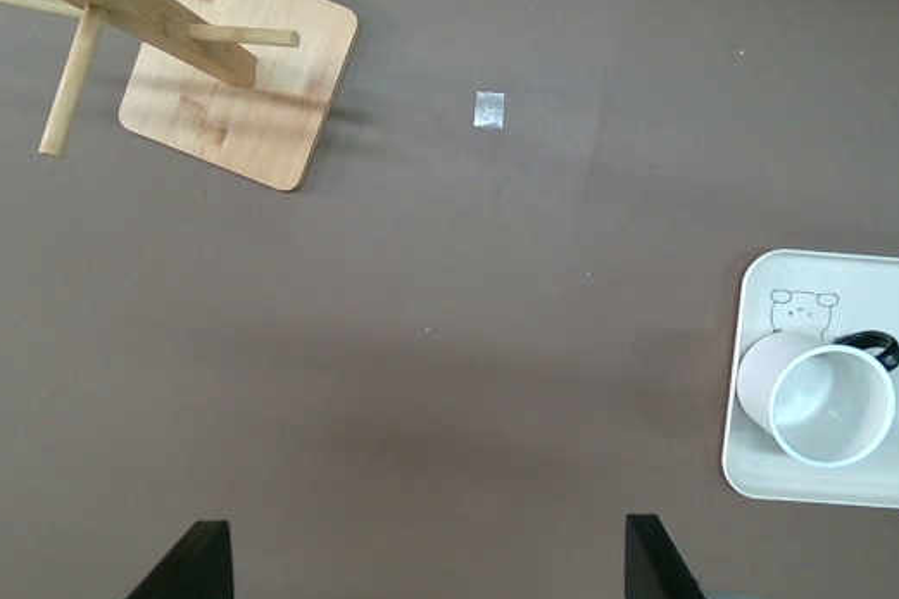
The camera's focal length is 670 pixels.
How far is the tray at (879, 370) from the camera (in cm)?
59.7
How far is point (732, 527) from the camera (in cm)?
59.4
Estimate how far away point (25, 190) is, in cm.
56.6
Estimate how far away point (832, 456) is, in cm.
51.8
